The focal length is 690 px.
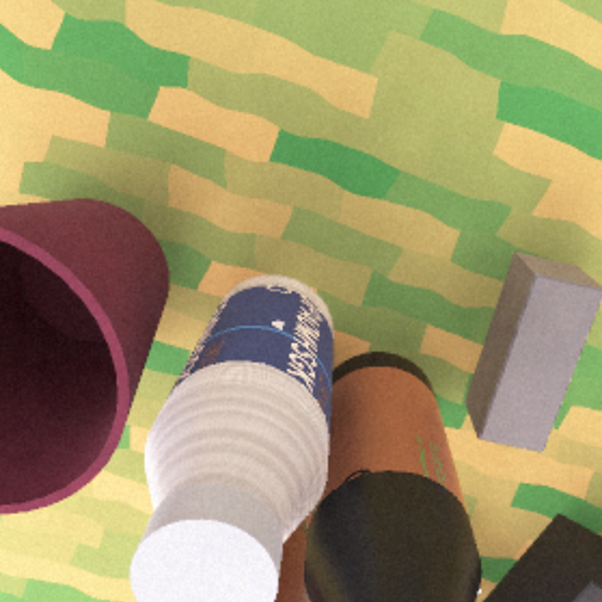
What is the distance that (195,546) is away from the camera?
136 mm

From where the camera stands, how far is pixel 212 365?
187 mm

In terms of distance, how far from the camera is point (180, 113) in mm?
253

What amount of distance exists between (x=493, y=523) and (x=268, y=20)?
0.223 metres

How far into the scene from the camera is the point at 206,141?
25.5cm

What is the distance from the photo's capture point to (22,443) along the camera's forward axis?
0.219 m

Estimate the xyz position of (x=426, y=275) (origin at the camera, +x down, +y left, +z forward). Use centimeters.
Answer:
(-1.0, -4.9, 26.5)

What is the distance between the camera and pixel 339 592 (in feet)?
0.540

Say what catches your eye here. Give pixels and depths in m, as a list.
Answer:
- bottle (391, 527): 0.170 m
- block (531, 350): 0.237 m

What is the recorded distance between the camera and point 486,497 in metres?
0.293

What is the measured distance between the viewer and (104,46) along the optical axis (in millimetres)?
248

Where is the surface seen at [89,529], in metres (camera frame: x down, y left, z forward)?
(0.103, 0.095, 0.310)
